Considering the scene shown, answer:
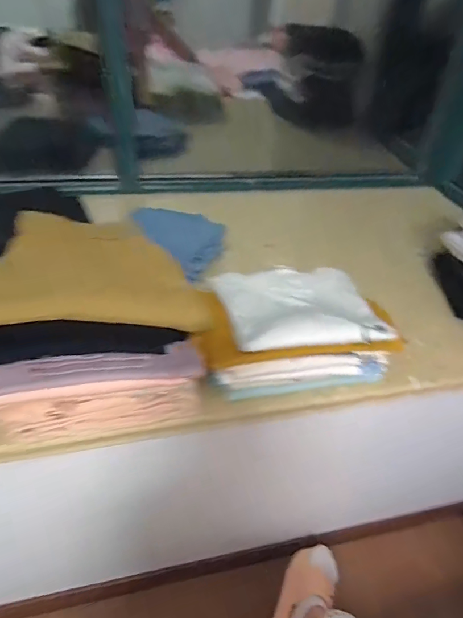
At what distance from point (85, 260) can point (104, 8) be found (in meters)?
0.755

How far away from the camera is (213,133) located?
5.372 ft

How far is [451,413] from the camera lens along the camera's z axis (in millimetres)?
1158

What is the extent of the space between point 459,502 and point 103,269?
1.180 m

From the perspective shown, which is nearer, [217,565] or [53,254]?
[53,254]

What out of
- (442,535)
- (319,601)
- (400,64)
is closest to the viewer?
(319,601)

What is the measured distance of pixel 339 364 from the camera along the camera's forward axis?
60.0 cm

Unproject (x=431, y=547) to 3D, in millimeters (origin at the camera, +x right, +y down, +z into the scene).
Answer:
(602, 717, 1114)

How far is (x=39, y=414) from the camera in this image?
20.23 inches

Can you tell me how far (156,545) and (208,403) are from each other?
0.718 metres

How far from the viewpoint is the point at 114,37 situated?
1.061 meters

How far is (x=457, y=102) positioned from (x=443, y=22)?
0.752 feet

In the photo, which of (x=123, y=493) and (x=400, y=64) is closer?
(x=123, y=493)

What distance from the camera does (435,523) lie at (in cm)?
112.8

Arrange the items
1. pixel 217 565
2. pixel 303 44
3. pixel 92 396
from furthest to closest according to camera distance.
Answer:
1. pixel 303 44
2. pixel 217 565
3. pixel 92 396

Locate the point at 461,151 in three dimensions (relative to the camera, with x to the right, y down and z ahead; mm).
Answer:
(712, -458, 1368)

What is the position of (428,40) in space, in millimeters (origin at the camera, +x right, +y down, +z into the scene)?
(618, -801, 1455)

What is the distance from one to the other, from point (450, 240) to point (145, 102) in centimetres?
113.4

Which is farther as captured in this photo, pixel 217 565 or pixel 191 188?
pixel 191 188

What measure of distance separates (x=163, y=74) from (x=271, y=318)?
1544mm

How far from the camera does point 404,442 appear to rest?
119.1cm

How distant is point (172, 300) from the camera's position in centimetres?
52.7

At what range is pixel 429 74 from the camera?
4.773 feet
